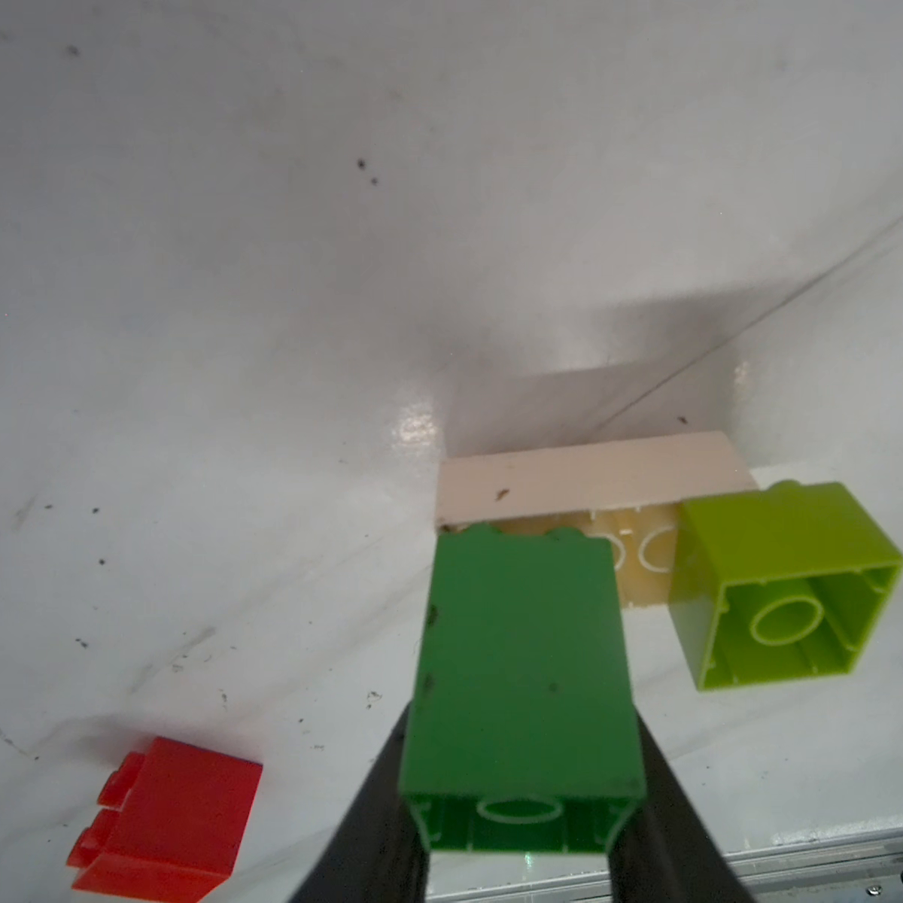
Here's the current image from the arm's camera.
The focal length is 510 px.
### If you crop this photo from the top edge downward, is the lime green brick located at column 787, row 566 the last of the two to be cut away, compared with the red lego brick located at column 160, row 841?
no

### When a scanner sweeps this picture from top to bottom, does it reach the red lego brick located at column 160, row 841 earlier than the lime green brick located at column 787, row 566?
no

### If you average the pixel positions of the lime green brick located at column 787, row 566 and the red lego brick located at column 160, row 841, is the result to the right or left of the lime green brick located at column 787, row 566?
left

### In the OpenGL convention, where the camera looks down the negative z axis, which object has the more negative z value, the red lego brick located at column 160, row 841 or the lime green brick located at column 787, row 566?
the red lego brick

### After rotating the image a quarter turn to the left, would the red lego brick located at column 160, row 841 sit below or above the lime green brick located at column 787, row 566?
below

### Would it be accurate to say the lime green brick located at column 787, row 566 is farther from the camera than the red lego brick located at column 160, row 841?
no

